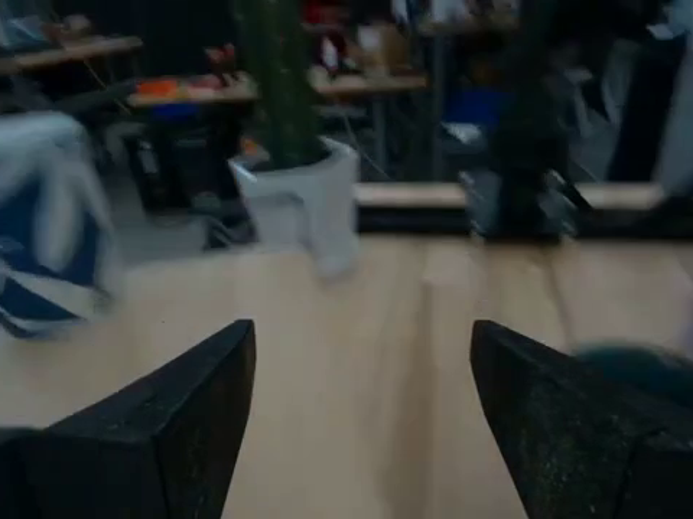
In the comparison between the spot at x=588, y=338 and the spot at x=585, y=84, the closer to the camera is the spot at x=588, y=338.
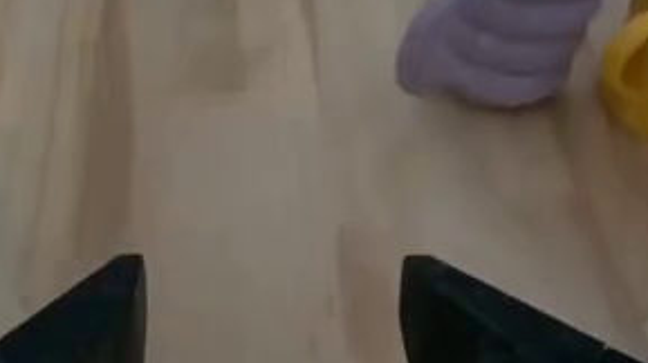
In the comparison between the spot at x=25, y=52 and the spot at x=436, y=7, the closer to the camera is the spot at x=436, y=7.
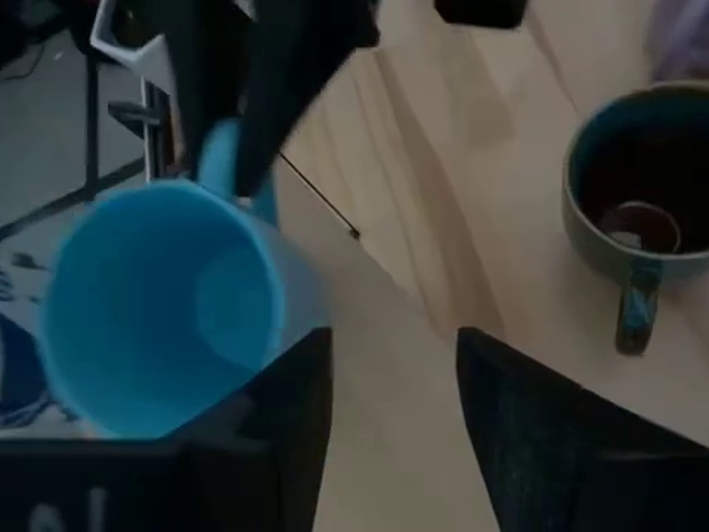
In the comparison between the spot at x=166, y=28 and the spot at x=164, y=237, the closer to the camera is the spot at x=166, y=28.
